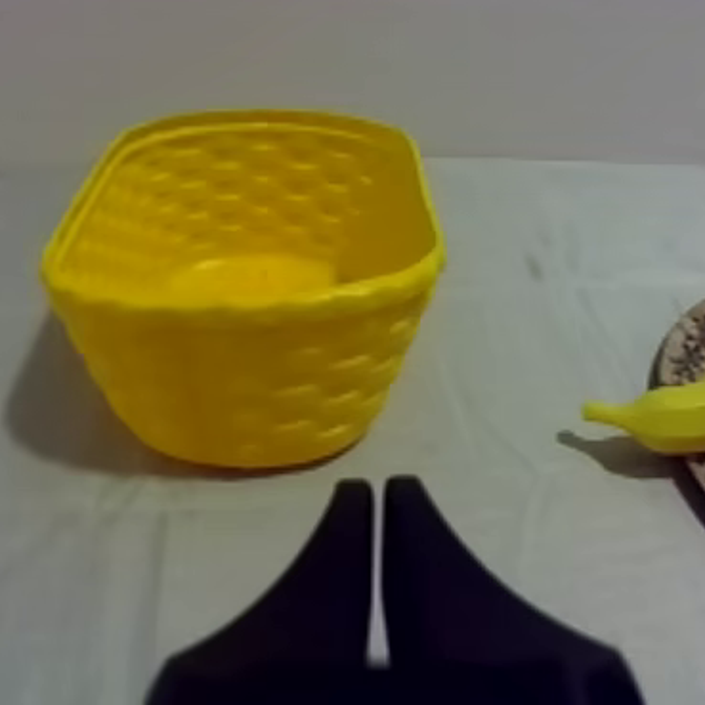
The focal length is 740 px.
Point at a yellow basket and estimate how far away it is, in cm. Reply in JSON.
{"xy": [245, 253], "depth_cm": 53.0}
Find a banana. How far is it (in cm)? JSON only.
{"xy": [686, 419], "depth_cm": 35.9}
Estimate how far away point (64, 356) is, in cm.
44.7
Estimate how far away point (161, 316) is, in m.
0.299
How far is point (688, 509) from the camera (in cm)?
36.1
